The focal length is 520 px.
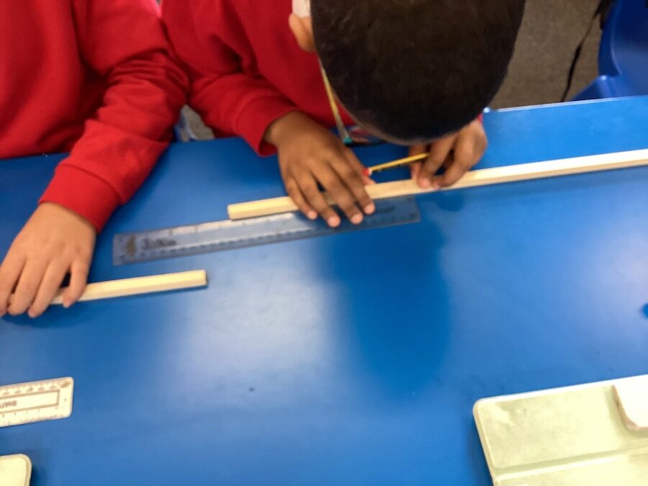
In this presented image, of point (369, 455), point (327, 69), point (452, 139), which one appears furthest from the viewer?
point (452, 139)

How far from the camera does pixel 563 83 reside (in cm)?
131

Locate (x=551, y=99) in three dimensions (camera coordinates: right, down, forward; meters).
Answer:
(0.56, -0.35, 1.30)

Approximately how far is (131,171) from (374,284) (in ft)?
0.97

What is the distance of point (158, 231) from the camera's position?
57 cm

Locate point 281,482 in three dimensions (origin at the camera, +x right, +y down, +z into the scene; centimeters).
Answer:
(-3, 20, 43)

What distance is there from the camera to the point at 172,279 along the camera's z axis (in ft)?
1.72

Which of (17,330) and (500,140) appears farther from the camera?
(500,140)

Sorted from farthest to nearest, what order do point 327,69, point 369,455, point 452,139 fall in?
point 452,139 → point 369,455 → point 327,69

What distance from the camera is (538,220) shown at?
1.86 feet

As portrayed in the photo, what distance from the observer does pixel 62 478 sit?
44 centimetres

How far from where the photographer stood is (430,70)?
32 centimetres

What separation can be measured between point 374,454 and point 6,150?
550 mm

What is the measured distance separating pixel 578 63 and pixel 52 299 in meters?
1.35

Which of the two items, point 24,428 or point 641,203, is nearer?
point 24,428

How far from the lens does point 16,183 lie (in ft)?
1.98

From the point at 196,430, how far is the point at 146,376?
2.8 inches

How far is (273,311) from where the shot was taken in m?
0.51

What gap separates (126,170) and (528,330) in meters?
0.45

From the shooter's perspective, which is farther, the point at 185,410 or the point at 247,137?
the point at 247,137

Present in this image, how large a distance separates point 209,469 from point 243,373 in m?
0.08

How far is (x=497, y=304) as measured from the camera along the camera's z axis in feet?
1.69

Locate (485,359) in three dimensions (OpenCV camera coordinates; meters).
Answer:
(0.15, 0.11, 0.48)
